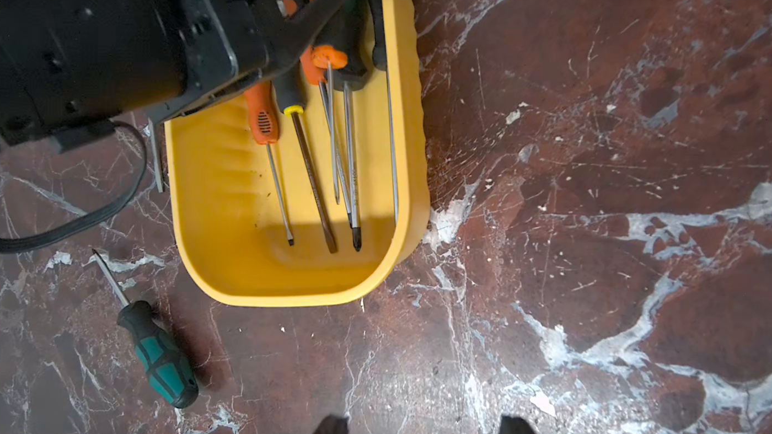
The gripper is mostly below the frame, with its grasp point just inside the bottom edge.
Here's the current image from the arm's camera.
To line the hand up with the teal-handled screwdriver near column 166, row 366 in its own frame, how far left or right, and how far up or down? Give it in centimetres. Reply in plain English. Go 21.1 cm to the left and 15.1 cm down.
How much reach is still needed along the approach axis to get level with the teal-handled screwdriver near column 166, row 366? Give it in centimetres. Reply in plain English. Looks like 15.9 cm.
